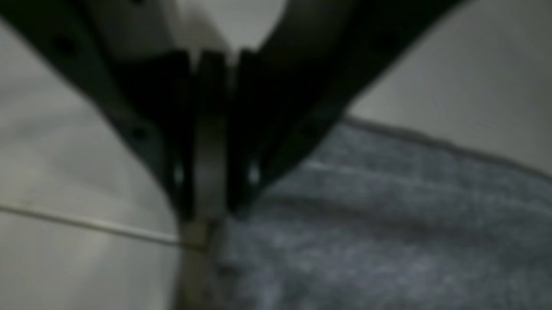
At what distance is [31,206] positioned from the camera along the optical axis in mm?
88

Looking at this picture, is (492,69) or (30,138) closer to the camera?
(30,138)

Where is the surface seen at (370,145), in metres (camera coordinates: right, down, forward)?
(0.041, -0.004, 0.179)

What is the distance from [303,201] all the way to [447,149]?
0.11 metres

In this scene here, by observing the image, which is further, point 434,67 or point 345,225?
point 434,67

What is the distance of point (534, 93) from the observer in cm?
32.2

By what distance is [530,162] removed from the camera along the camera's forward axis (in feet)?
0.87

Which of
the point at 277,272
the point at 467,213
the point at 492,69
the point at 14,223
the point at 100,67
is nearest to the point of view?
the point at 100,67

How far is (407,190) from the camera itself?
18.1cm

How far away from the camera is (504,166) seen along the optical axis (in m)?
0.24

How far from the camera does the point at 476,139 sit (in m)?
0.24

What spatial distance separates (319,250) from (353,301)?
0.060 ft

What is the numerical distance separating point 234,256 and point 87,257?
4.2 centimetres

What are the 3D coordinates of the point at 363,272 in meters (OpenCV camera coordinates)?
(0.030, 0.040, 0.144)

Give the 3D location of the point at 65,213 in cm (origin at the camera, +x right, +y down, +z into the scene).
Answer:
(-5.2, 1.5, 9.2)

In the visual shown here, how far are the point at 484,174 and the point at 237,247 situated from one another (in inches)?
6.17

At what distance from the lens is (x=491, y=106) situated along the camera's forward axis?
26.8 cm

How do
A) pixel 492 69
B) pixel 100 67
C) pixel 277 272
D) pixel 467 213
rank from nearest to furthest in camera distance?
pixel 100 67 → pixel 277 272 → pixel 467 213 → pixel 492 69

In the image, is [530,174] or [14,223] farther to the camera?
[530,174]

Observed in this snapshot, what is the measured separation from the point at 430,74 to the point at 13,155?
217 mm

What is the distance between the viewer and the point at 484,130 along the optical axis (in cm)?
24.8

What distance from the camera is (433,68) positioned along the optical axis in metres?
0.24

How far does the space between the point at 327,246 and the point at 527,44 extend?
1.034 ft
